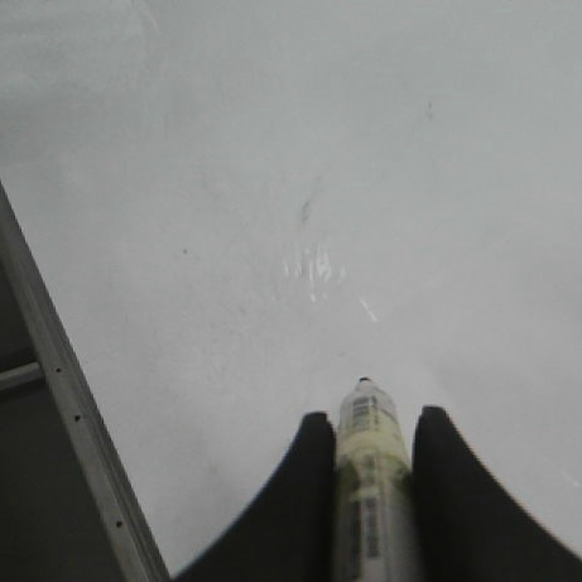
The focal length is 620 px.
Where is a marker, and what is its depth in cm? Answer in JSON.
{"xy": [368, 437], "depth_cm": 10.5}
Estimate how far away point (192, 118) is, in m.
0.350
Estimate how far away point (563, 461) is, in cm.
21.1
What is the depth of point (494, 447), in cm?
22.3
